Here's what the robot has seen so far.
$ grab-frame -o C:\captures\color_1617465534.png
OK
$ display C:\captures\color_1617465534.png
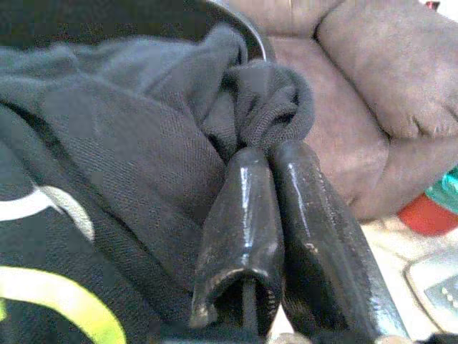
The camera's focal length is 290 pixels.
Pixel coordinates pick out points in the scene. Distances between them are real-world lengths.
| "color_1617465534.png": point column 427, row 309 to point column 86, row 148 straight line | 0.972 m. |
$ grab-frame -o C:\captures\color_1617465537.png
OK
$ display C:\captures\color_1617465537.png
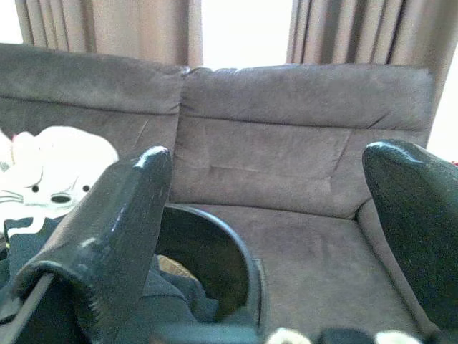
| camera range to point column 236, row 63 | 1.271 m. |
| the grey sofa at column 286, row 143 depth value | 0.969 m. |
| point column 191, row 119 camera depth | 1.041 m. |
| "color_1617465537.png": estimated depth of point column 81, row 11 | 1.285 m. |
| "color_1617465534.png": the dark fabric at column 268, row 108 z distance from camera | 0.108 m. |
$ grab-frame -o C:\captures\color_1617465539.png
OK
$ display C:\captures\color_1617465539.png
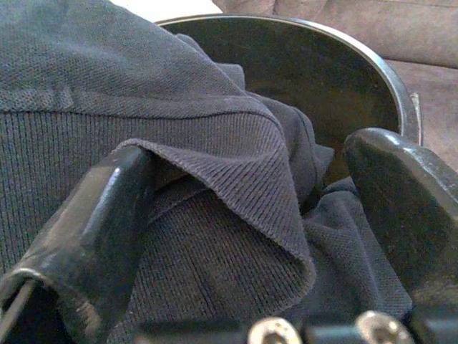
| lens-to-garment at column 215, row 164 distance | 0.086 m. |
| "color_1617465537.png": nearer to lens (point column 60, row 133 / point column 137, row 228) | Point column 137, row 228. |
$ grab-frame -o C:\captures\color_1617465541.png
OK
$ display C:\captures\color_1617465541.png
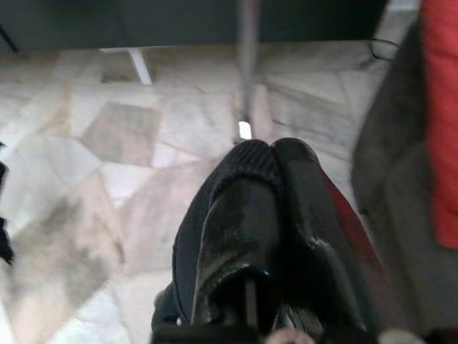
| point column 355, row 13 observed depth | 0.832 m. |
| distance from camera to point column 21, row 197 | 0.898 m. |
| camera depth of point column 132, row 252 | 0.791 m. |
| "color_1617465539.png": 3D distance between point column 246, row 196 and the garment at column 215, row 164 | 0.013 m. |
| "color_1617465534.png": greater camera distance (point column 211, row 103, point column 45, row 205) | Point column 211, row 103. |
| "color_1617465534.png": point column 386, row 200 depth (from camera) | 0.812 m. |
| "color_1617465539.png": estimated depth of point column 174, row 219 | 0.093 m. |
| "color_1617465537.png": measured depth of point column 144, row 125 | 1.036 m. |
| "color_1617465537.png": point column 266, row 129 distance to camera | 0.986 m. |
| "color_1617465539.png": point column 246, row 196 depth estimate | 0.081 m. |
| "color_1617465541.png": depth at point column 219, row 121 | 1.020 m. |
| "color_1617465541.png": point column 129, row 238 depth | 0.813 m. |
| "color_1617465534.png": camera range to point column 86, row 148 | 0.090 m. |
